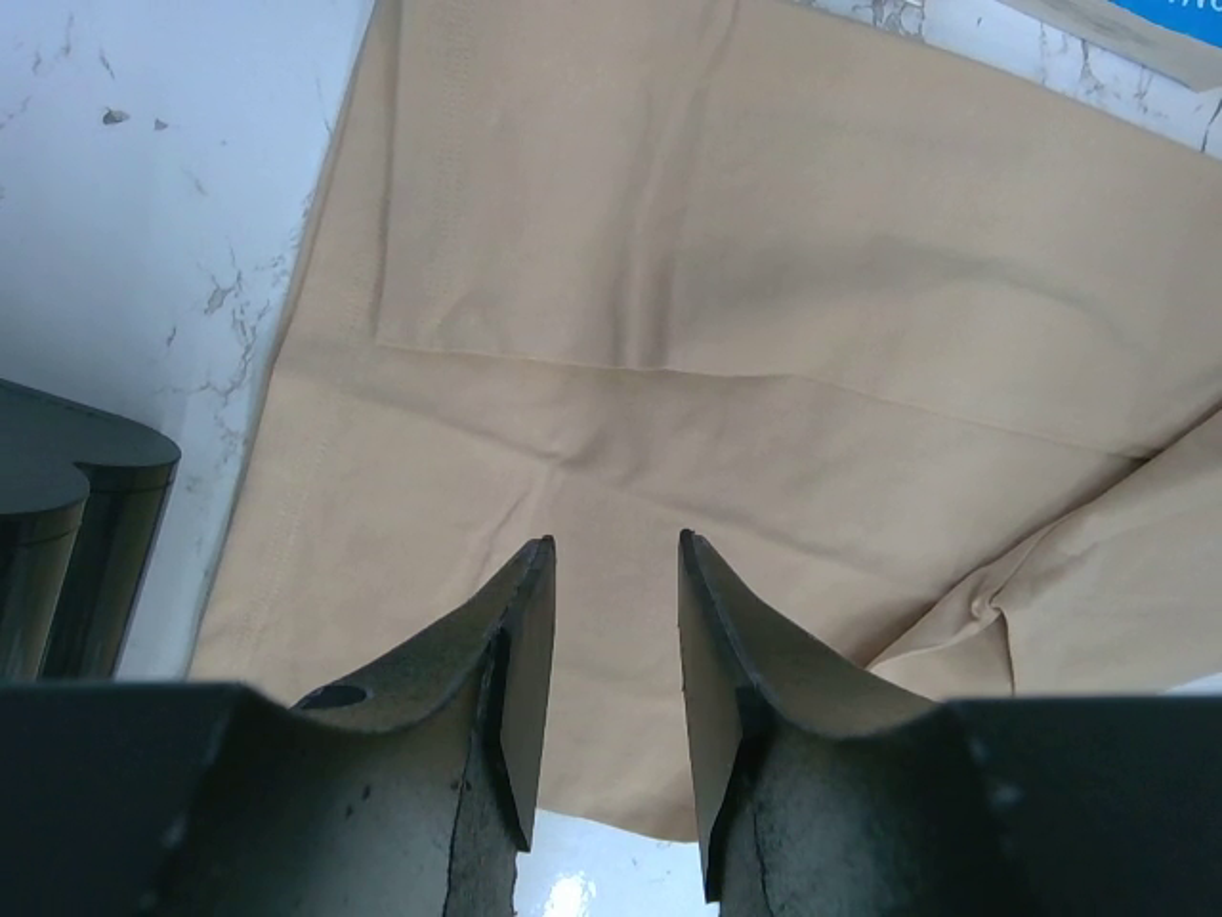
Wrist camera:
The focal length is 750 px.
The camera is 296 millimetres above the tabletop.
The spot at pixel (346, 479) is 0 millimetres above the tabletop.
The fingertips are 154 millimetres off the tabletop.
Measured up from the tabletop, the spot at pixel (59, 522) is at 95 millimetres.
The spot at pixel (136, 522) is 42 millimetres above the tabletop.
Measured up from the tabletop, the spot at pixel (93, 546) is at 50 millimetres.
